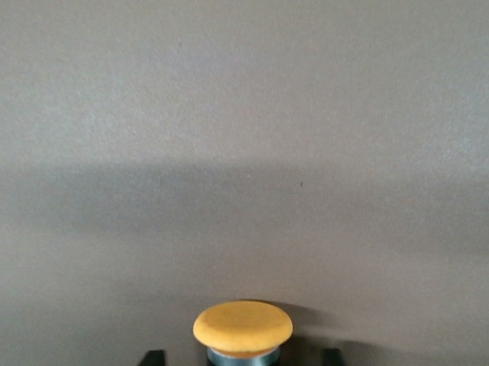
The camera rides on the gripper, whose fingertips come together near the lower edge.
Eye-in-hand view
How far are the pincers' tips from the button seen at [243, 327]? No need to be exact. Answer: 3 centimetres.
